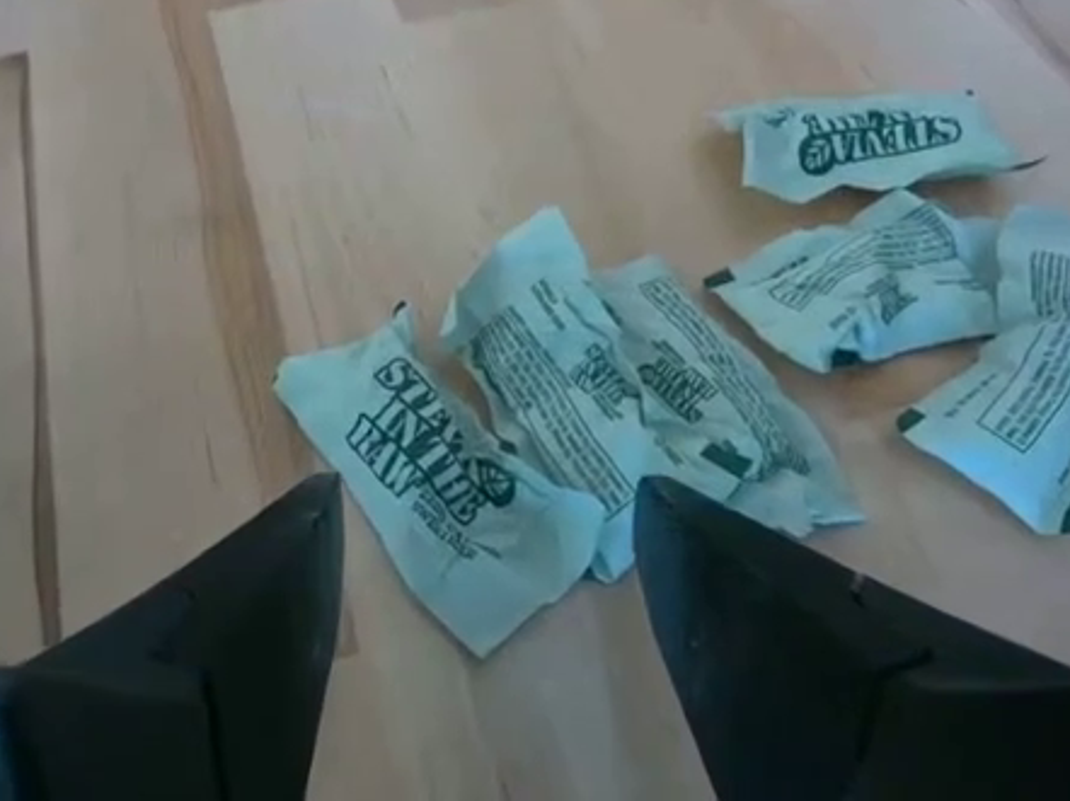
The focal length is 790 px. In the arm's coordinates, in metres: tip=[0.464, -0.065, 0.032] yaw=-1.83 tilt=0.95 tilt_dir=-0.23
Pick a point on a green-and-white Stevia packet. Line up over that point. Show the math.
Green-and-white Stevia packet: at (875, 143)
Going straight down, the gripper lands at: (491, 541)
Offset right in the image ≈ 0.079 m
Offset up in the image ≈ 0.078 m
Image right, in the arm's axes = (cos(yaw), sin(yaw)) = (cos(-1.83), sin(-1.83)) = (-0.256, -0.967)
Image up, in the arm's axes = (-sin(yaw), cos(yaw)) = (0.967, -0.256)
Move = offset right × image right + offset up × image up = 0.079 × (-0.256, -0.967) + 0.078 × (0.967, -0.256) = (0.055, -0.096) m
Goal = tip + move = (0.464, -0.065) + (0.055, -0.096) = (0.519, -0.161) m
Length of the move = √(0.055² + (-0.096)²) = 0.111 m
Already lined up (within 0.02 m)? 0.111 ≥ 0.02, so no
